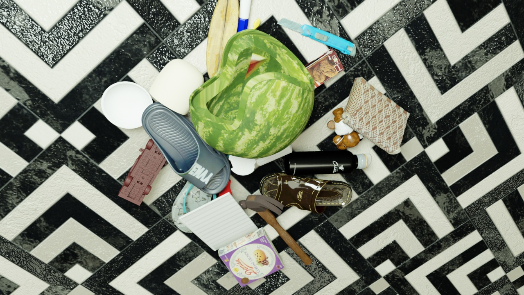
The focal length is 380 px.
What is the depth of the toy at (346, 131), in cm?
95.2
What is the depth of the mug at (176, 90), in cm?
82.8
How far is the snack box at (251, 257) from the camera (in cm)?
110.4
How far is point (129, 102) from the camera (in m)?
0.83
